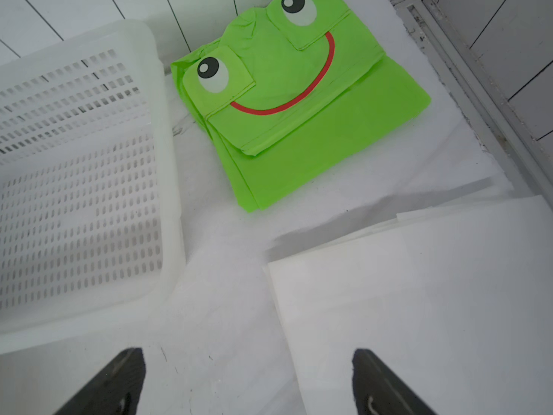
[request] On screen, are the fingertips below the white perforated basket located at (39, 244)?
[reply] Yes
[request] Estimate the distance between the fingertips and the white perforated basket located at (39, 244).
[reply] Around 37 centimetres
